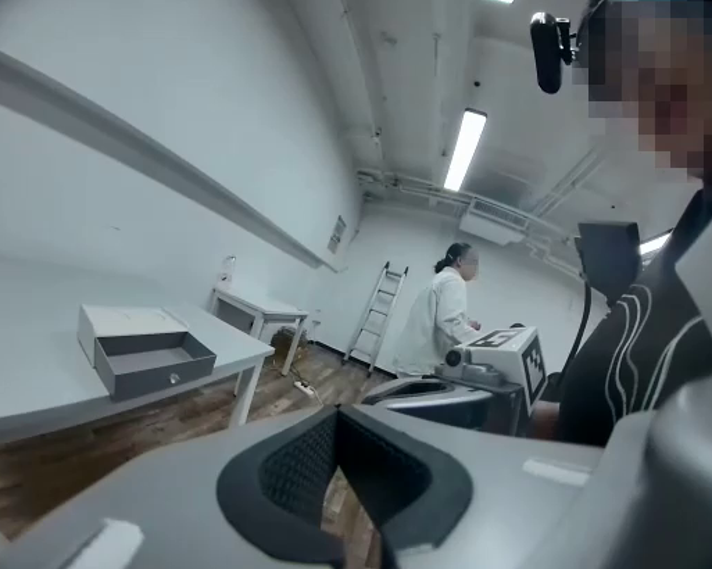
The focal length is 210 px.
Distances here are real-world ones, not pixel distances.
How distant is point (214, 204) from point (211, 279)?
22.36 inches

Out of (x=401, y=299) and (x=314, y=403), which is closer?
(x=314, y=403)

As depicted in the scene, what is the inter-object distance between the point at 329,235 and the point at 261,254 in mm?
1184

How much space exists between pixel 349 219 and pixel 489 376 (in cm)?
344.2

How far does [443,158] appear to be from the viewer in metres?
2.434

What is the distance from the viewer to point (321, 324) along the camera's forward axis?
3.631m

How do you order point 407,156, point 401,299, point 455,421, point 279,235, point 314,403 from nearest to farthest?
point 455,421 < point 314,403 < point 279,235 < point 407,156 < point 401,299

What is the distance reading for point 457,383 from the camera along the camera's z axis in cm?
17.7

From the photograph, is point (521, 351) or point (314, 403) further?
point (314, 403)

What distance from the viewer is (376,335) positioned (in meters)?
3.328

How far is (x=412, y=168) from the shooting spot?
284.4 cm

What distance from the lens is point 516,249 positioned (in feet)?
10.545

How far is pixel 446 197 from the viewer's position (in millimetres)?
3022

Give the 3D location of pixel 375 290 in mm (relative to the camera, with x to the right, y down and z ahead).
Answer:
(320, 100, 3438)

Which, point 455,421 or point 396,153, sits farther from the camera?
point 396,153

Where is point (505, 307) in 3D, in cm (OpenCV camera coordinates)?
(250.5, 32.9, 310.7)

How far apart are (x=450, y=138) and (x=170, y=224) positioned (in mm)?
2761

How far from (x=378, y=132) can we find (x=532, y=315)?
3.599 m

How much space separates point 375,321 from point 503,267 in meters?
2.384

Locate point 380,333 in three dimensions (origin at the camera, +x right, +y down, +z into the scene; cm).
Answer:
(40.6, 78.5, 327.8)

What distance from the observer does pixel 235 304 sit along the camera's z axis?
1412mm

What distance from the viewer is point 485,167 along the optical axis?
236.0cm

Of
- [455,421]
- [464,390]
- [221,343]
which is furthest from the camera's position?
[221,343]
